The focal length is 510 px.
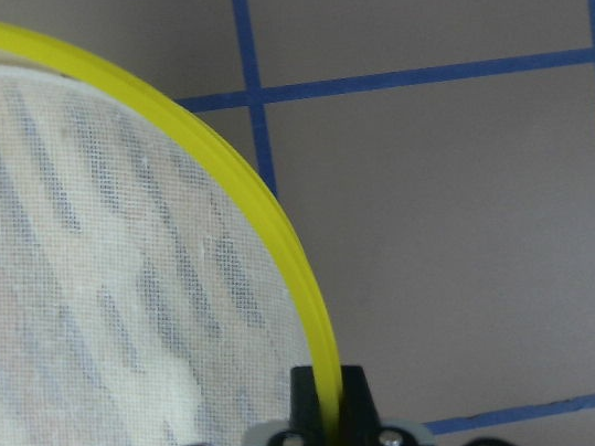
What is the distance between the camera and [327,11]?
326 mm

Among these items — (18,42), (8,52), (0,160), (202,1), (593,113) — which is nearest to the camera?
(18,42)

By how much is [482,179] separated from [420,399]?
15.3 centimetres

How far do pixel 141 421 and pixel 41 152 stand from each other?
0.127 m

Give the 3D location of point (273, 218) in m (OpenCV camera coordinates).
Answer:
(-0.007, -0.001, 0.137)

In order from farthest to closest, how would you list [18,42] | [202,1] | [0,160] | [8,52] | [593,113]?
1. [593,113]
2. [202,1]
3. [0,160]
4. [8,52]
5. [18,42]

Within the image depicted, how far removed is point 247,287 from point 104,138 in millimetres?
76

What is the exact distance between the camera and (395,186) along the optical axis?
1.091 ft

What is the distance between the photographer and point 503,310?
13.70 inches

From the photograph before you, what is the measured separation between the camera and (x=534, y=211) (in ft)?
1.129

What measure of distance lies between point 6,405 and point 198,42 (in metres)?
0.230

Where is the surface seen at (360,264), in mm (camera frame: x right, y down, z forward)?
(41, 27, 334)

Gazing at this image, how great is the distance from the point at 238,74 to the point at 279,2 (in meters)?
0.053

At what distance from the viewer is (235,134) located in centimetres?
32.8

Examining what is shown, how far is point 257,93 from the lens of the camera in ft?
1.073

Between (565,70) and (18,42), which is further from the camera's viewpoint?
(565,70)

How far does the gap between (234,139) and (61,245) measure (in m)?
0.138

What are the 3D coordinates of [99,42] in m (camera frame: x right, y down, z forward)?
(-0.126, -0.115, 0.320)

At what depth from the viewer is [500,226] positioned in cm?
34.2

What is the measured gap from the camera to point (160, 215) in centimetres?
19.7

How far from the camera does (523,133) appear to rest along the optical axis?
33.9 centimetres

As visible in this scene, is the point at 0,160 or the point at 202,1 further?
the point at 202,1
